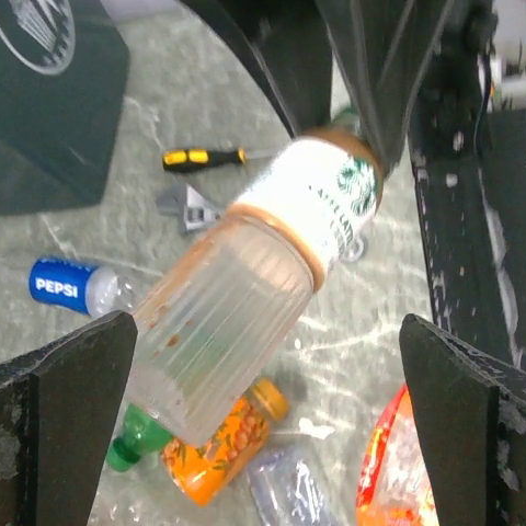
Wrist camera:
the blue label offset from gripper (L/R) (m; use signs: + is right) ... -0.241
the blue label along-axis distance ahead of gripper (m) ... 0.228
